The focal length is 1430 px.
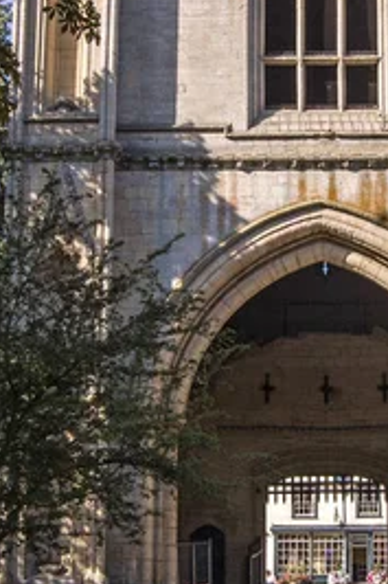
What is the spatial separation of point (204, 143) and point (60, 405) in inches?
423

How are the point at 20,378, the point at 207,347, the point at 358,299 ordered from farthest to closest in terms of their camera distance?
1. the point at 358,299
2. the point at 207,347
3. the point at 20,378

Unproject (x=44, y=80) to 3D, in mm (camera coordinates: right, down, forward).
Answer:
(-2430, -3460, 23581)

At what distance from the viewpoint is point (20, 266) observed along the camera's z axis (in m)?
14.5

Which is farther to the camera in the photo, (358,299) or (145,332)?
(358,299)

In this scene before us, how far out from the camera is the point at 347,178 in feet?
75.7

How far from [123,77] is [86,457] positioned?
11096 millimetres

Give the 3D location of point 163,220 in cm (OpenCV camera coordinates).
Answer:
(-49, -115, 2317)

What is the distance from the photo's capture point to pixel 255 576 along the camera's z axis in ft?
97.5

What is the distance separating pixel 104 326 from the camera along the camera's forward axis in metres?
15.0

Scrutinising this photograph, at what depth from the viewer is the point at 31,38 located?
77.5ft

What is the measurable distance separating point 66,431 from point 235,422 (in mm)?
16726

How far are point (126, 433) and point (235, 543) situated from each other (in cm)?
1609

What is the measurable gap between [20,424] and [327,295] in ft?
57.2

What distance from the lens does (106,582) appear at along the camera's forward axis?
71.8 ft

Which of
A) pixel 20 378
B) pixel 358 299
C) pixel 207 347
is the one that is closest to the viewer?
pixel 20 378

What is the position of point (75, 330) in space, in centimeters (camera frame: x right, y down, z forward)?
(-117, 38, 1430)

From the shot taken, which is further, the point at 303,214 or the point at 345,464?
the point at 345,464

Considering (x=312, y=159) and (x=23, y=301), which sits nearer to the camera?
(x=23, y=301)

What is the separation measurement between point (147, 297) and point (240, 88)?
8.87m

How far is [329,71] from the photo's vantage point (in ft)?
81.0

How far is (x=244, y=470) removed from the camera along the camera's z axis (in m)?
29.8

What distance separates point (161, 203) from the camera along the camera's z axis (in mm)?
23239
